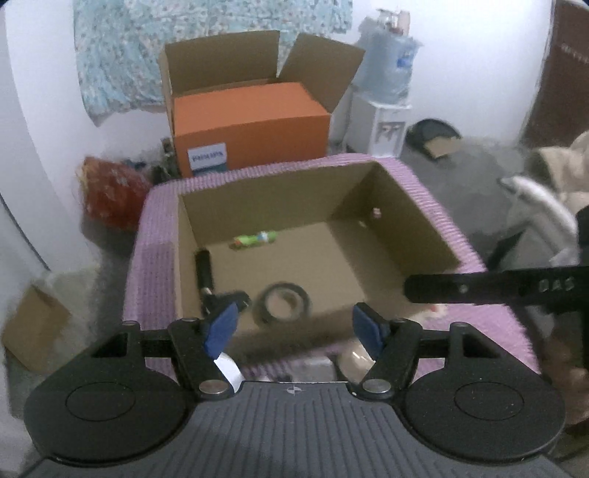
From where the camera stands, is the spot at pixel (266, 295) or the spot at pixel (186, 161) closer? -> spot at pixel (266, 295)
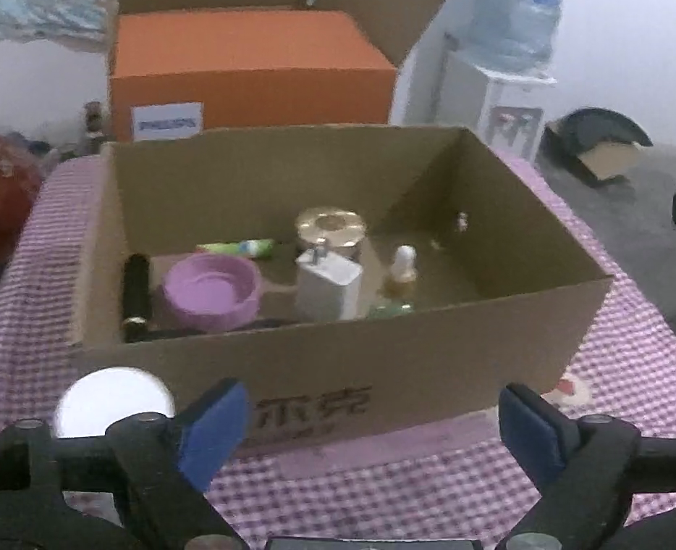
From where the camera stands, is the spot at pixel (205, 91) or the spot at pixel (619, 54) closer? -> spot at pixel (205, 91)
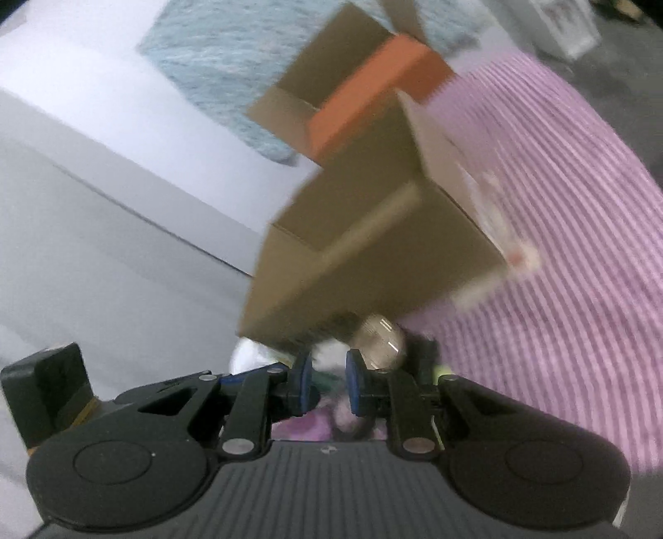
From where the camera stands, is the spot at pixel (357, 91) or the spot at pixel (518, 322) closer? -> spot at pixel (518, 322)
